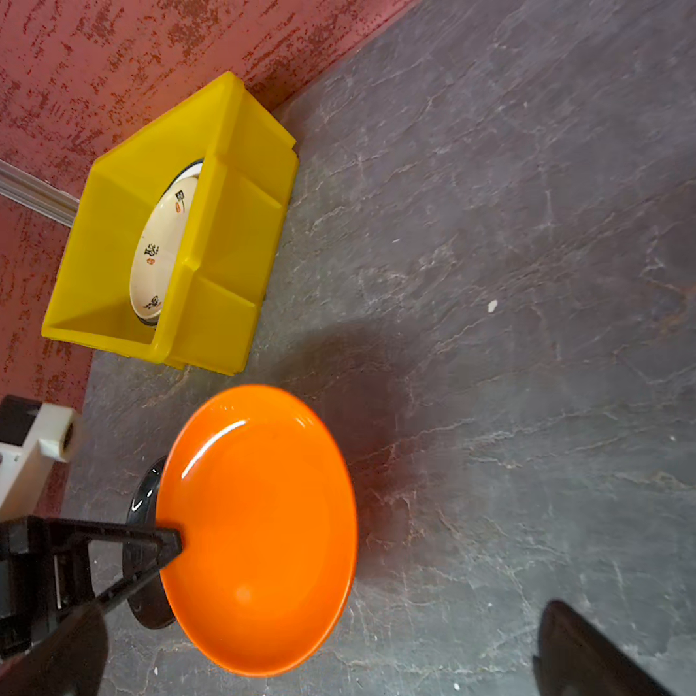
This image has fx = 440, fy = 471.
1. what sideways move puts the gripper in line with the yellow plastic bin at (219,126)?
Roughly 74 mm left for the yellow plastic bin.
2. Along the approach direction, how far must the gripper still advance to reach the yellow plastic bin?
That'd be 359 mm.
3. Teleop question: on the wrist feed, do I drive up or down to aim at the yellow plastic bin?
It has to go up to point at the yellow plastic bin.
